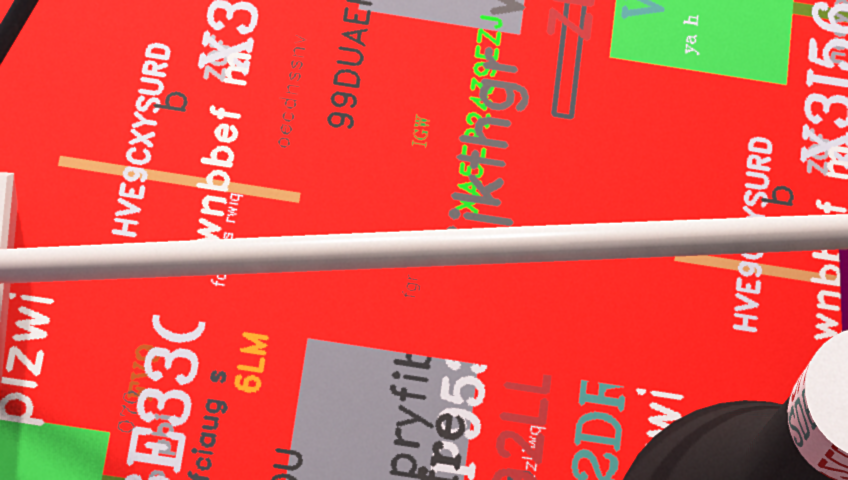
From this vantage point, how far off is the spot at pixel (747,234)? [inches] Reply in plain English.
The spot at pixel (747,234) appears at a camera distance of 25.5 in.
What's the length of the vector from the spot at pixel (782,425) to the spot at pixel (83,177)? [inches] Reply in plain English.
The estimated distance from the spot at pixel (83,177) to the spot at pixel (782,425) is 14.5 in.
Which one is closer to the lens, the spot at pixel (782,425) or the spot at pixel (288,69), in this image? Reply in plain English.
Of the spot at pixel (288,69) and the spot at pixel (782,425), the one nearer the lens is the spot at pixel (782,425).
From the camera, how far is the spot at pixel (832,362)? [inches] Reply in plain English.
The estimated depth of the spot at pixel (832,362) from the camera is 22.0 in.
